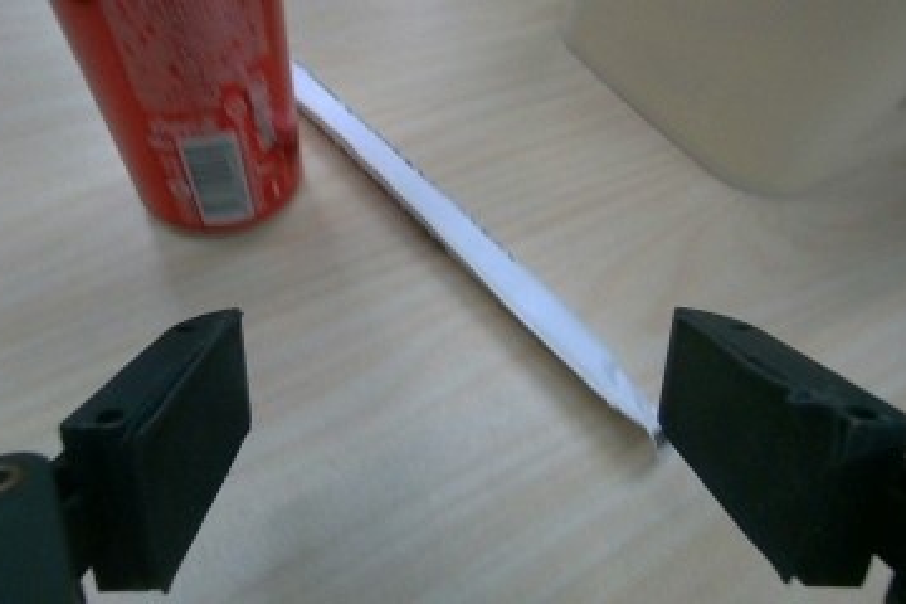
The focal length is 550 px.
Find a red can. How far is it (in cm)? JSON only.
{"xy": [182, 61], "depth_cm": 13.1}
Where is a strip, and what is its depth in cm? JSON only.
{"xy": [517, 288], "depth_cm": 17.2}
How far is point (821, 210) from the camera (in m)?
0.21
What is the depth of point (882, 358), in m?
0.18
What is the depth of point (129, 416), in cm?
6.4
